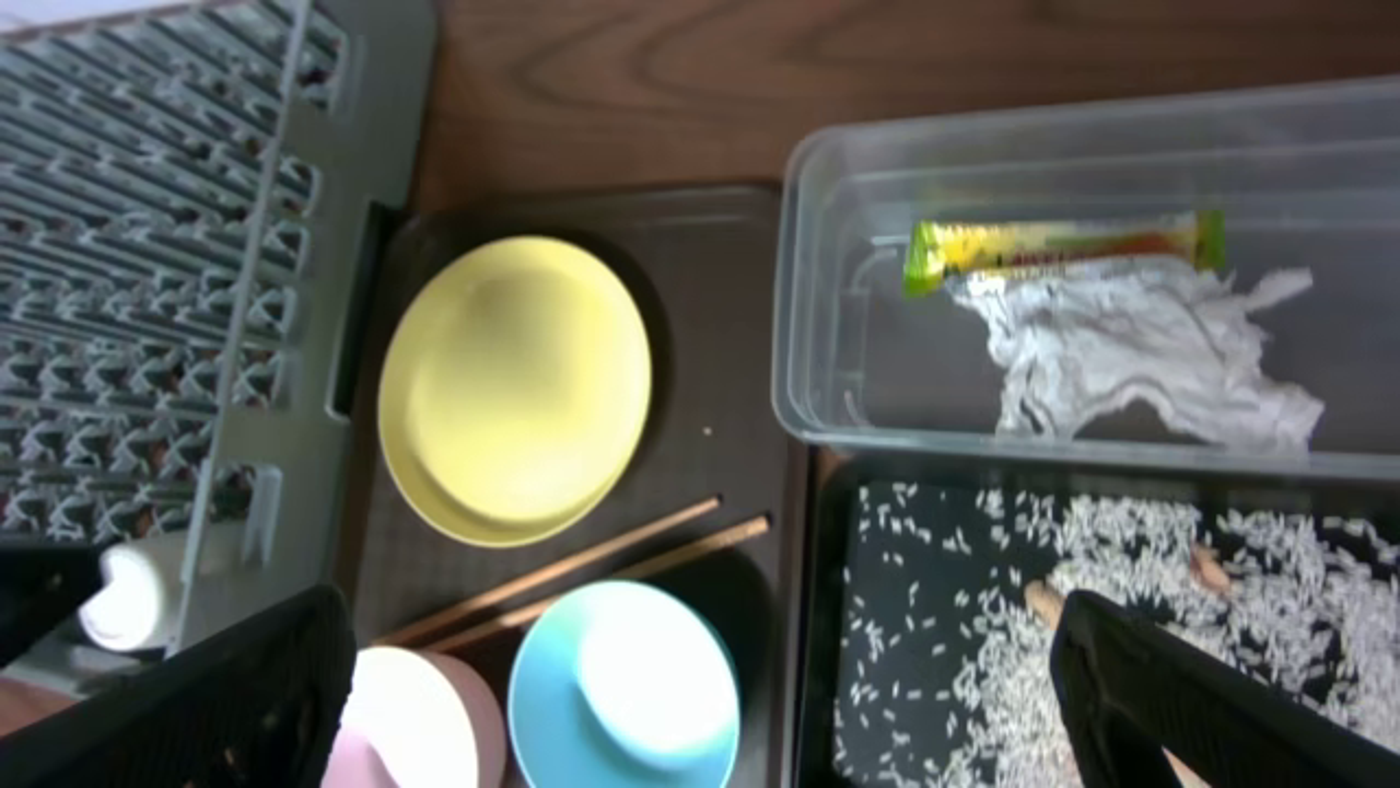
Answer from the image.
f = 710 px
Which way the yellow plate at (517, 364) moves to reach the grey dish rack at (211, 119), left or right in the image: left.
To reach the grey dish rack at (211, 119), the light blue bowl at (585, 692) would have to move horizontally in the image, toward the left.
